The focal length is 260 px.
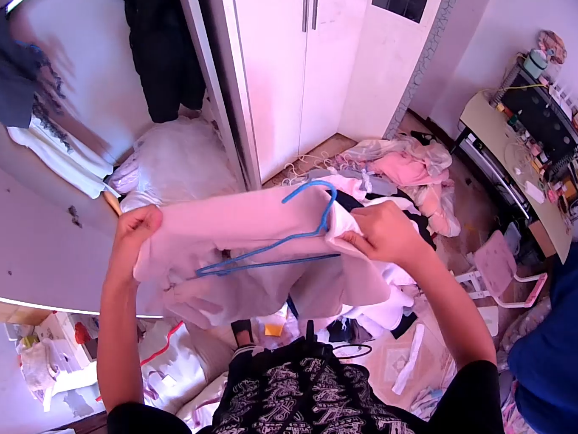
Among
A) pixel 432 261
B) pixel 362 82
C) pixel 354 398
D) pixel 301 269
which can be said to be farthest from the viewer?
pixel 362 82

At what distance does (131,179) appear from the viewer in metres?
1.309

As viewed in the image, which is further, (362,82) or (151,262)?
(362,82)

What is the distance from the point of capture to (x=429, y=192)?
64.11 inches

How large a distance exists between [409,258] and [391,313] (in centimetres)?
126.8

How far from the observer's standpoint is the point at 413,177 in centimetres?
167.4

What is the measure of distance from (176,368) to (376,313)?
1.140 meters

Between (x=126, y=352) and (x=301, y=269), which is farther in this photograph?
(x=301, y=269)

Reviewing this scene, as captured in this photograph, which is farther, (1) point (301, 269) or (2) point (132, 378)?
(1) point (301, 269)

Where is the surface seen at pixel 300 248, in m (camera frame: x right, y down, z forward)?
(0.017, 0.047, 0.389)

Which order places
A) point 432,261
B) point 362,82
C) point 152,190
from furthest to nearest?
1. point 362,82
2. point 152,190
3. point 432,261

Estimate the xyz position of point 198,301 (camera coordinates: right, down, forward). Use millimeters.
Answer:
(-162, 154, 437)

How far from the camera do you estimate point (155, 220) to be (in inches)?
12.04

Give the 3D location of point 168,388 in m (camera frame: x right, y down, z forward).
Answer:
(-0.606, 0.887, 1.033)

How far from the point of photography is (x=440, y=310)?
34.9cm

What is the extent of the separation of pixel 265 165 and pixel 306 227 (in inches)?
47.34

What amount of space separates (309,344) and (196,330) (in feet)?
3.487

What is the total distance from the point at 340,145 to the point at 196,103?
1.397 metres

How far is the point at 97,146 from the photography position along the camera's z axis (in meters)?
1.129

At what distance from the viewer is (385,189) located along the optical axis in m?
1.634

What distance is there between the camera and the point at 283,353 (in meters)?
0.494

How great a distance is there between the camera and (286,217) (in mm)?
363

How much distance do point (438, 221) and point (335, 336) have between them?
3.455 feet
